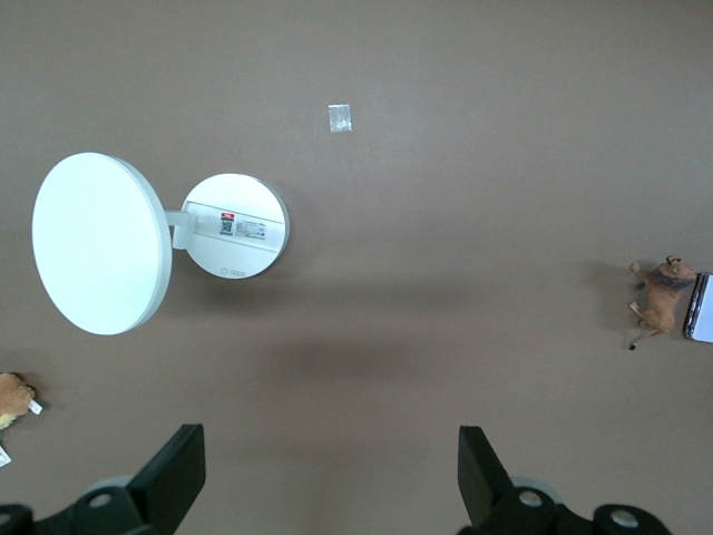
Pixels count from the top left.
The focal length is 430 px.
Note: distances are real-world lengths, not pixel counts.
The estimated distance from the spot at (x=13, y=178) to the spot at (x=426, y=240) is 0.487 meters.
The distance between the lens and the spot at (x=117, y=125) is 0.488 meters.
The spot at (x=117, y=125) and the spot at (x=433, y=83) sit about 0.364 meters from each other.
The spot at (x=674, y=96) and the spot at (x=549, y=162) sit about 0.161 meters from each other.
